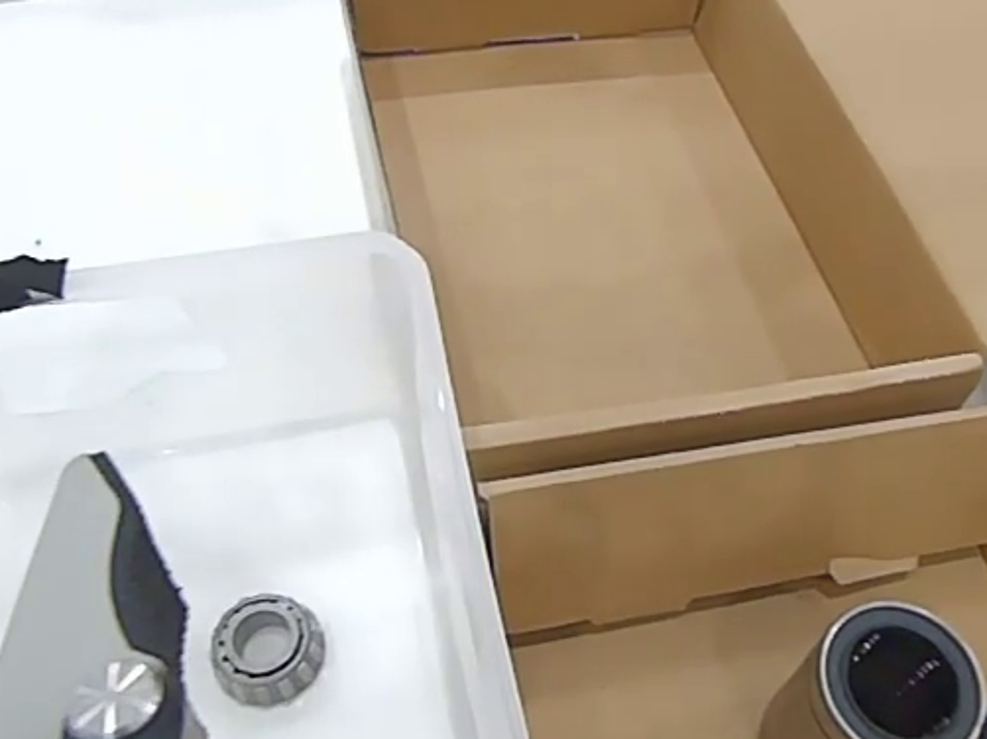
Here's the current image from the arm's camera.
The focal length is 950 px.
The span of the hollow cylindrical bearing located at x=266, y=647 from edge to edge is 38 mm.
